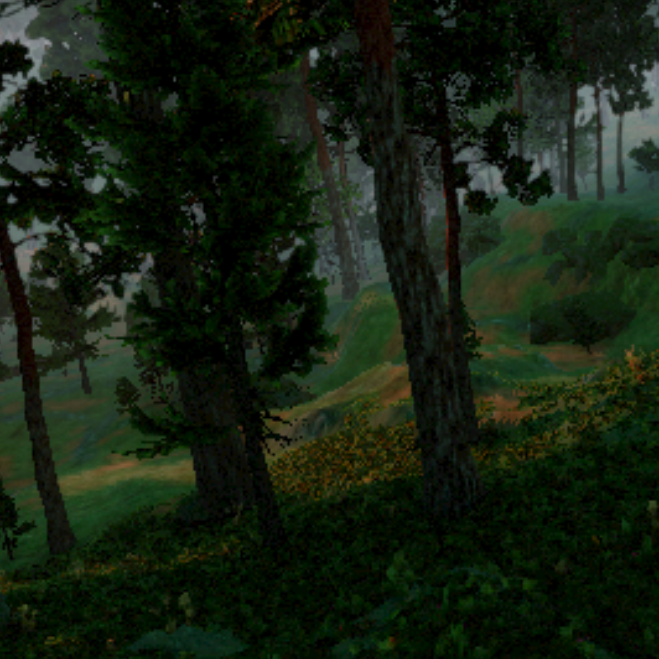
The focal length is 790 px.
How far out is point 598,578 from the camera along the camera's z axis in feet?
37.1

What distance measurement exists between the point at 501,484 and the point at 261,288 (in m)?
6.67

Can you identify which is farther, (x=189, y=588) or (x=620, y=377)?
(x=620, y=377)

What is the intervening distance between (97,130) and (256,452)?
24.6ft

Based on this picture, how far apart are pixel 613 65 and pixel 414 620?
6549cm

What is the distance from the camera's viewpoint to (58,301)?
76.0 m

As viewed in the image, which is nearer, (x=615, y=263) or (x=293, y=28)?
(x=293, y=28)

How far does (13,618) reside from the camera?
19.5 meters

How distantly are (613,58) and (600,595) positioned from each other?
209 feet

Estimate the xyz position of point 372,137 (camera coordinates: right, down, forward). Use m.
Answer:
(0.91, -3.75, 15.30)

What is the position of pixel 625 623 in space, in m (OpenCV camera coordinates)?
(3.84, 3.78, 9.97)

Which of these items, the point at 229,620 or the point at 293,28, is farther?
the point at 293,28

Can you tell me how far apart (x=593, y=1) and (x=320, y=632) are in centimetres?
5991

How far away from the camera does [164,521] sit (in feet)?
116

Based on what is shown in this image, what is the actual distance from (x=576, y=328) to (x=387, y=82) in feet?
126

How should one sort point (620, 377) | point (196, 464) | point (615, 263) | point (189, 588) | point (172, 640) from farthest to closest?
1. point (615, 263)
2. point (196, 464)
3. point (620, 377)
4. point (189, 588)
5. point (172, 640)

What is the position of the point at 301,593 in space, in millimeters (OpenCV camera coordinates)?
(-322, 4525, 14692)

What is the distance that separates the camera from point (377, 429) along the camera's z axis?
35985mm

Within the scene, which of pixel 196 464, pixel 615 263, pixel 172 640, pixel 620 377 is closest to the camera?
pixel 172 640

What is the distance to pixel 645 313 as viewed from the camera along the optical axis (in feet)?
165

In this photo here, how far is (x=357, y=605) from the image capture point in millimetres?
12829

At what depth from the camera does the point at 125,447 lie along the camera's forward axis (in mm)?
62638

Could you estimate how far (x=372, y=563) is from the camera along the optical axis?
1518 centimetres
